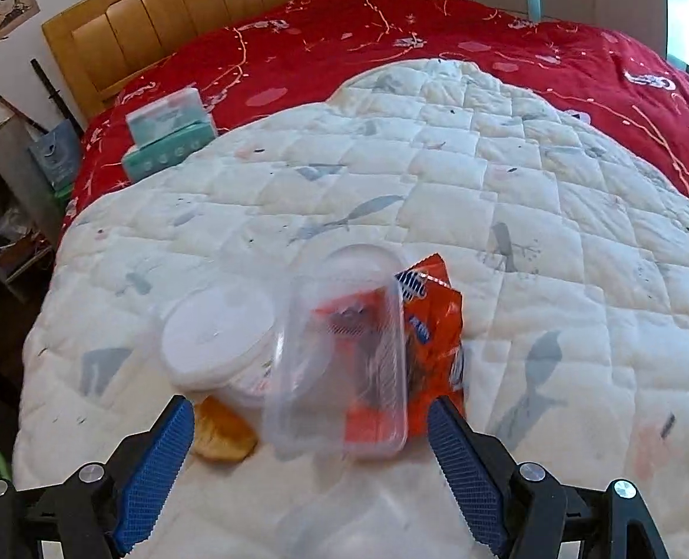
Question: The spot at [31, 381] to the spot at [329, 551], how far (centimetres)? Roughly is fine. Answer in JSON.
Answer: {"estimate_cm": 29}

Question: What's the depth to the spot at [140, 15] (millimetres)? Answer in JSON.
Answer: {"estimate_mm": 1095}

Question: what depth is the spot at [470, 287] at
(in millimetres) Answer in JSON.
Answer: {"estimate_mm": 230}

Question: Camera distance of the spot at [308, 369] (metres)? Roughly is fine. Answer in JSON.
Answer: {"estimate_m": 0.18}

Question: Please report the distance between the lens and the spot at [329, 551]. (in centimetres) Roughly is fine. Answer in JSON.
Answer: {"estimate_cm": 13}

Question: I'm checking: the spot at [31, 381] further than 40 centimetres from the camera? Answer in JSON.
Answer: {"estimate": false}

